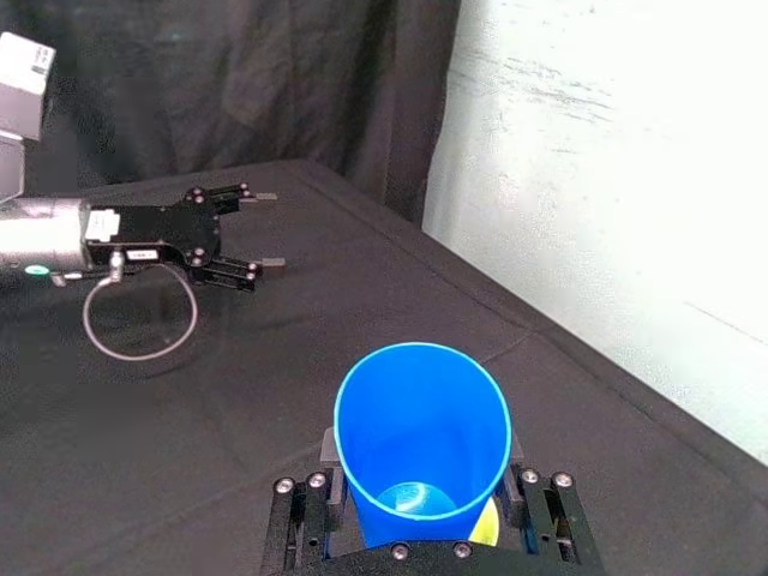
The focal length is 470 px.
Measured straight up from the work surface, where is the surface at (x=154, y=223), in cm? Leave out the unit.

12.7

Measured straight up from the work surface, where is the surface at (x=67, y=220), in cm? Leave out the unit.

14.1

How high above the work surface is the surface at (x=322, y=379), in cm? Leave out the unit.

0.0

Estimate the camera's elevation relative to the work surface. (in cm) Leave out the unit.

30.8

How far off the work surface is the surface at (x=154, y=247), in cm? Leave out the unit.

11.6

